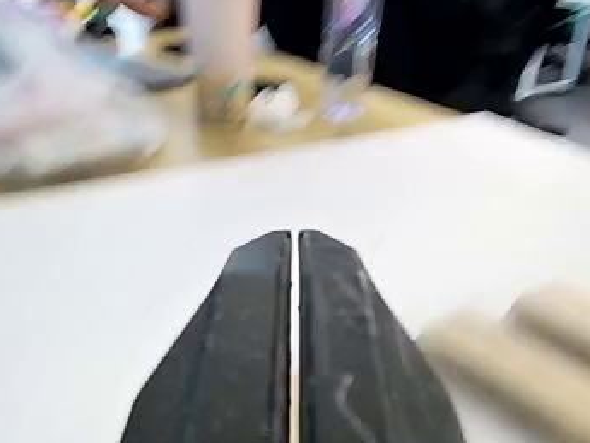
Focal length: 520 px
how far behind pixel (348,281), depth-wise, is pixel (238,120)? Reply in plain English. The front-to-back separation from pixel (348,281) back to pixel (238,120) is 398 millimeters.
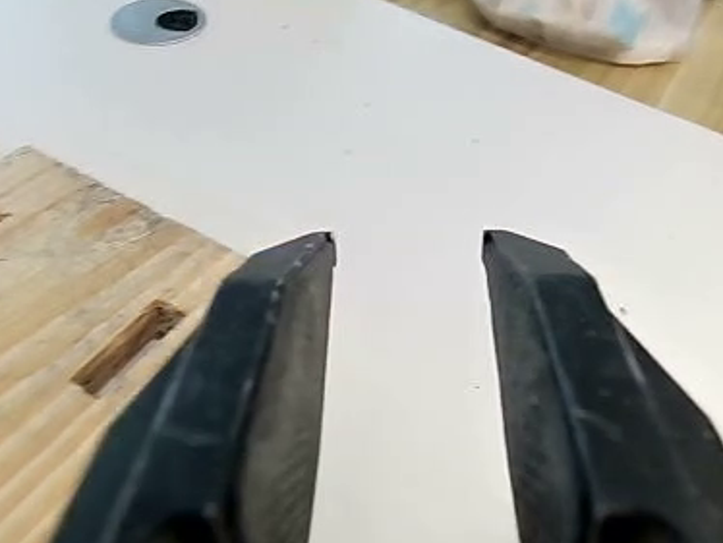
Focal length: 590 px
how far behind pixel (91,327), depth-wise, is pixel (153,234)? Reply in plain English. The front-to-back separation from pixel (91,327) back to pixel (153,234) is 35 millimeters.
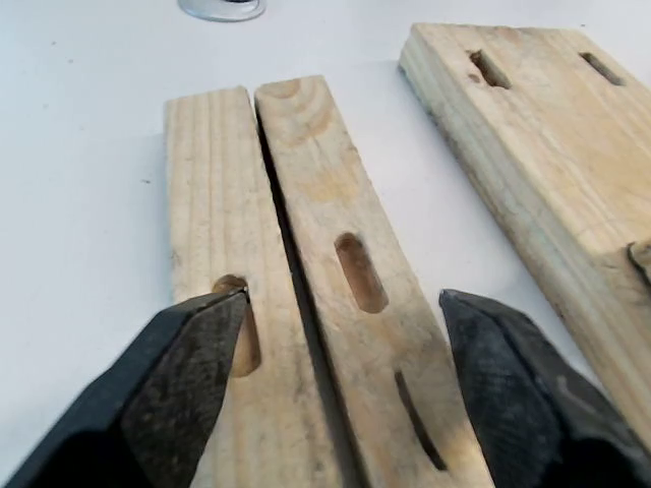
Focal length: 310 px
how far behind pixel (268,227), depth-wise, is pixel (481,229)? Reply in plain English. The front-to-back separation from pixel (268,227) back to pixel (481,229) is 33 millimeters.
